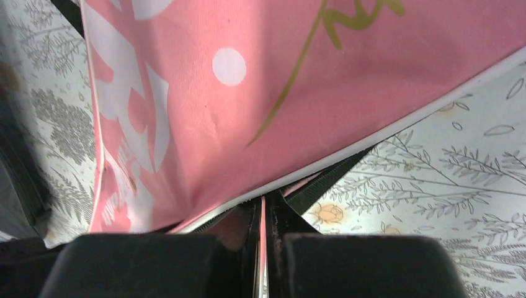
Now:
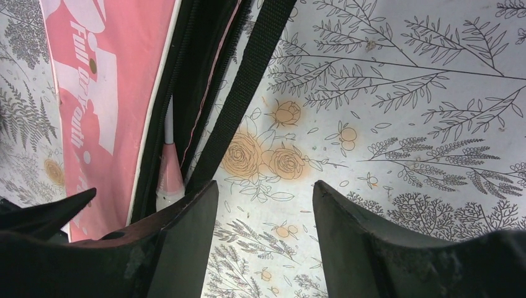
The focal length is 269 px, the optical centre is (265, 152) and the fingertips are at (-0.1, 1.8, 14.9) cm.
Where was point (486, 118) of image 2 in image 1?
out of view
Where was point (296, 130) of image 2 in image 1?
[340, 226]
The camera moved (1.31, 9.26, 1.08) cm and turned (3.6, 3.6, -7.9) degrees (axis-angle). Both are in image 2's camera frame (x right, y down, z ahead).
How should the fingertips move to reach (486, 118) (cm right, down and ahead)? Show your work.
Match in image 1: out of view, so can't triangulate
Depth by eye: about 14.6 cm
Right of the camera: about 12.2 cm
Down from the camera: about -1.9 cm
Offset = (right, down, depth) - fingertips = (12.2, -1.9, 14.6) - (-0.1, 1.8, 14.9) = (12.3, -3.7, -0.3) cm
If I closed now, would that point be between the fingertips? no
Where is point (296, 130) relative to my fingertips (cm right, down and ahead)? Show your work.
Match in image 1: (340, 226)
Lens distortion: small
Corrected for the turn = (340, 226) rotated by (-3.6, -3.6, 7.9) degrees = (311, 252)
Parallax in y = 252 - 130 = 122 px
Pixels from centre = 252 - 152 = 100 px
Depth = (focal length * move down - pixels from centre * move ahead) / parallax = (269 * 9.26 - 100 * 1.08) / 122 = (2490.94 - 108) / 122 = 2382.94 / 122 = 19.5 cm
Right of the camera = (x - centre x) * depth / focal length = (296 - 265) * 19.5 / 269 = 2.2 cm
Down from the camera = (y - centre y) * depth / focal length = (130 - 152) * 19.5 / 269 = -1.6 cm
Offset = (right, down, depth) - fingertips = (2.2, -1.6, 19.5) - (-0.1, 1.8, 14.9) = (2.3, -3.4, 4.6) cm
If I closed now, would that point be between the fingertips? no
